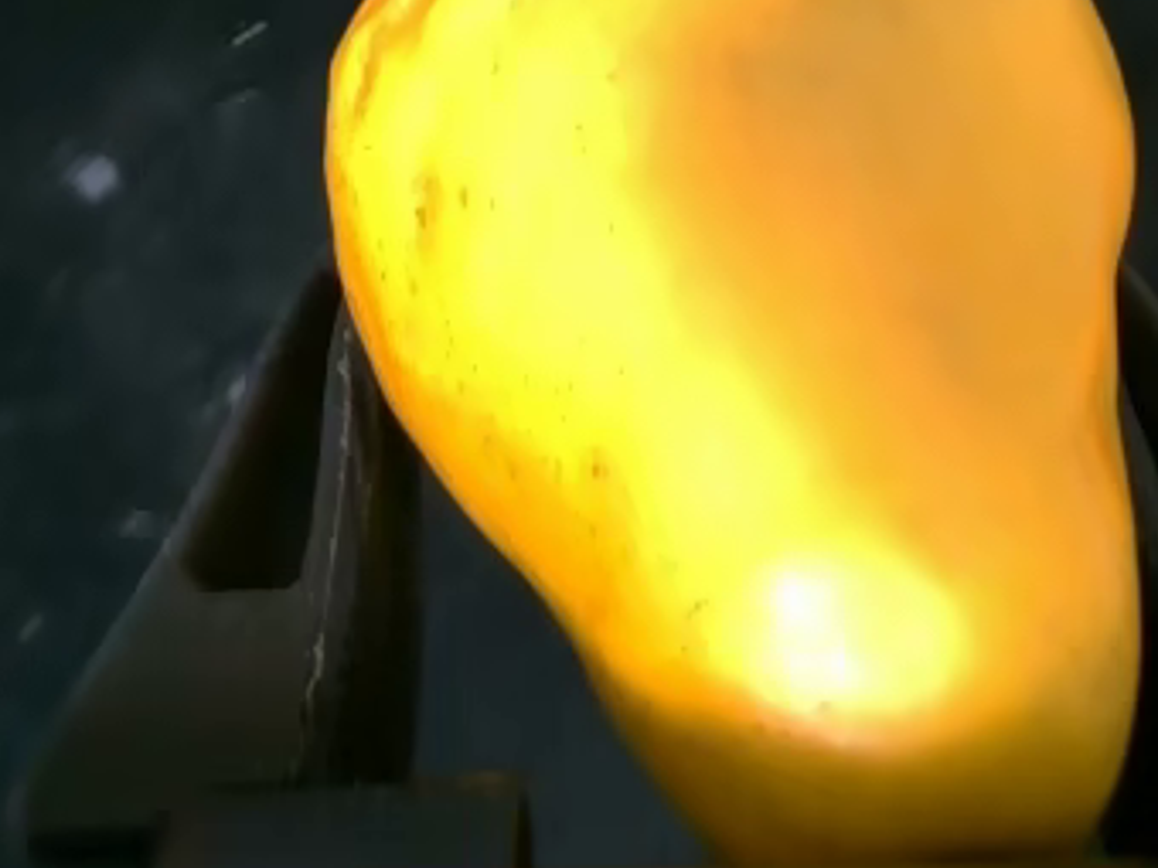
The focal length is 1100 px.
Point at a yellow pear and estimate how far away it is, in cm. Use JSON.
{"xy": [747, 314], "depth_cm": 6.1}
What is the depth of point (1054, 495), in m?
0.063
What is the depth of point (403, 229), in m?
0.074
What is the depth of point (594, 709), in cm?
18.6
